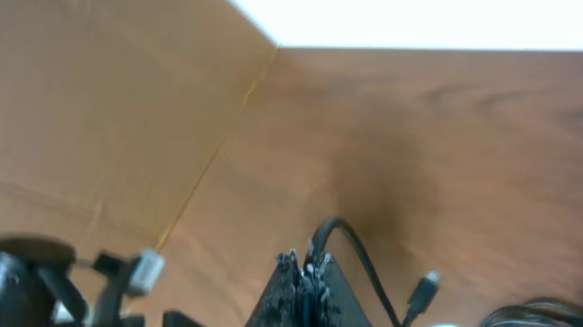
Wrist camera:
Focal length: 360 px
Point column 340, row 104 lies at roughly 72.2 cm from the camera.
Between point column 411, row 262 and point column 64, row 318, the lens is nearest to point column 64, row 318.
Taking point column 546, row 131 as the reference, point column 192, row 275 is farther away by 35.3 cm.
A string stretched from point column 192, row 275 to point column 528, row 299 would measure 64.2 cm.
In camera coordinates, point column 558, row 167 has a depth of 42.2 cm.
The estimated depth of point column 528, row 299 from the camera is 38.9 cm.
